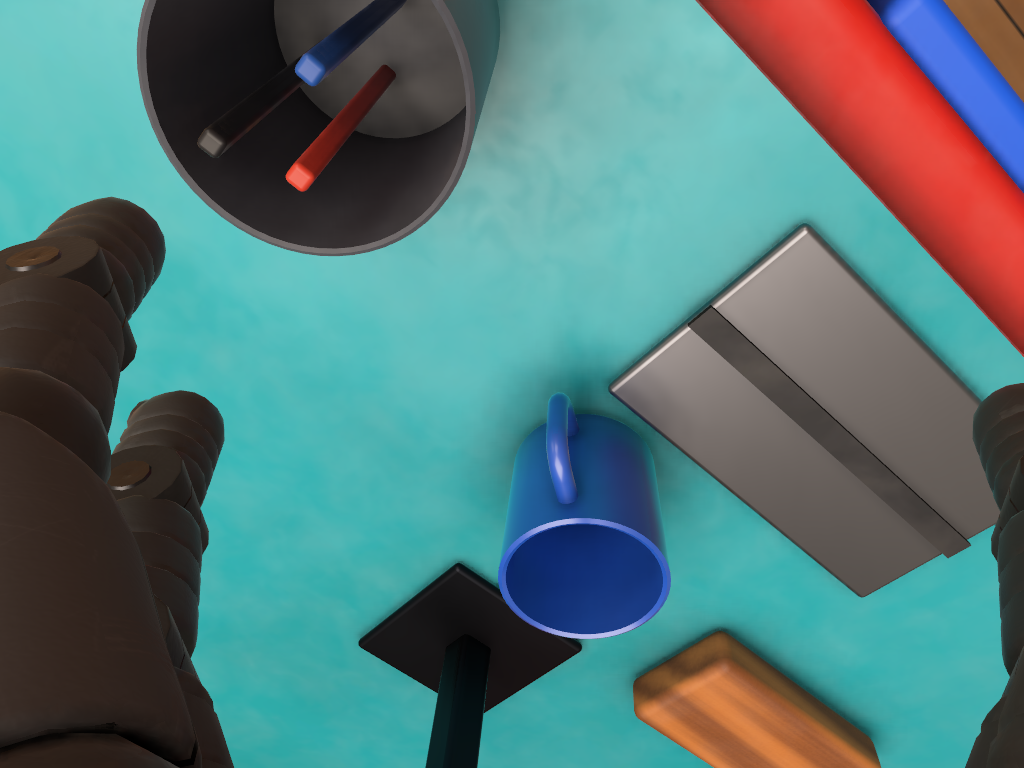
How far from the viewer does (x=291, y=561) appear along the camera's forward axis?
57.3cm

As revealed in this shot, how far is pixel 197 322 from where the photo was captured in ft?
1.541

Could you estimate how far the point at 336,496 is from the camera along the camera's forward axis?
1.759 ft

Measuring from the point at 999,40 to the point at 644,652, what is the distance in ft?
3.405

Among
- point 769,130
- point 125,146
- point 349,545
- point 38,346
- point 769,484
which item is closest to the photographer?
point 38,346

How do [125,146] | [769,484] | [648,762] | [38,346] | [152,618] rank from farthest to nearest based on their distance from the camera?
[648,762] > [769,484] > [125,146] > [38,346] > [152,618]

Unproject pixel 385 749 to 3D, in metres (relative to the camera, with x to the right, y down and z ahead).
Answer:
(-0.107, 0.309, 0.692)

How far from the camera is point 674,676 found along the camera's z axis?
1.898 feet

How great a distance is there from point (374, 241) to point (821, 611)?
43.0cm

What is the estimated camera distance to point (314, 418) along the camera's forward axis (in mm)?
502

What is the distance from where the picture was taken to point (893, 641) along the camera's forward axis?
22.58 inches

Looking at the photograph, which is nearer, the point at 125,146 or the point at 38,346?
the point at 38,346

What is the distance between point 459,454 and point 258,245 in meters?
0.172

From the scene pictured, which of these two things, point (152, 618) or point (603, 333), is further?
point (603, 333)

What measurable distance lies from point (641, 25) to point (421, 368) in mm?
217

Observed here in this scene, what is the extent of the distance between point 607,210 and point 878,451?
216mm

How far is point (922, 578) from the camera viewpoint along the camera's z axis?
1.766 ft

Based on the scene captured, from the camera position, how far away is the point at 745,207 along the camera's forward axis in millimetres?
408

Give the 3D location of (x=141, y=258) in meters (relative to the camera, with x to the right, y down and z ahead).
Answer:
(-0.055, -0.019, 0.123)

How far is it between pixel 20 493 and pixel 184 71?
265 millimetres

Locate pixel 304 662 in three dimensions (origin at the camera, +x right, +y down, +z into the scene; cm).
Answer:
(-16.1, 21.6, 63.5)

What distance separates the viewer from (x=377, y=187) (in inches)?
13.40

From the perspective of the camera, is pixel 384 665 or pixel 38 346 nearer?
pixel 38 346
